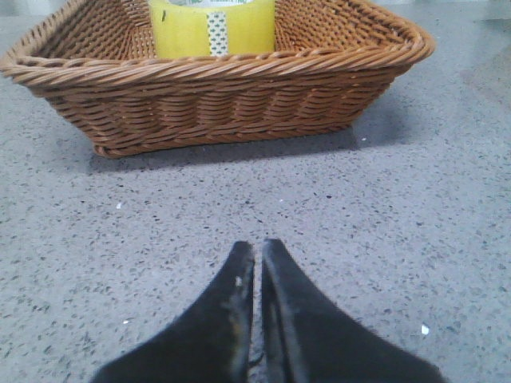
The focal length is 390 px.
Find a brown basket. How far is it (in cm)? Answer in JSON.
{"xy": [239, 96], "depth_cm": 21.5}
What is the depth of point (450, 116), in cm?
29.4
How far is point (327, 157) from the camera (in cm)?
24.8
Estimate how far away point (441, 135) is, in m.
0.27
